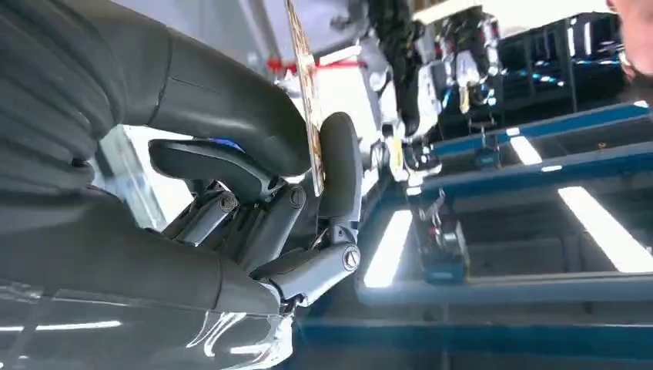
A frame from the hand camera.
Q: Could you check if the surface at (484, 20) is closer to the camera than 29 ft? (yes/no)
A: Yes
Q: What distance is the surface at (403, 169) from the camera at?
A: 6.9 ft
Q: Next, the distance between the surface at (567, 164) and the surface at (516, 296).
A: 7.8 ft
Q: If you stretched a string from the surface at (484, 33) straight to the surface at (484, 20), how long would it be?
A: 0.5 ft
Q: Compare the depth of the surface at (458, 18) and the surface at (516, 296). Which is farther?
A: The surface at (458, 18)
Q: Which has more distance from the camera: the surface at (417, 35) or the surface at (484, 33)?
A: The surface at (484, 33)
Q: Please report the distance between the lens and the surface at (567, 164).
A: 12.4 ft
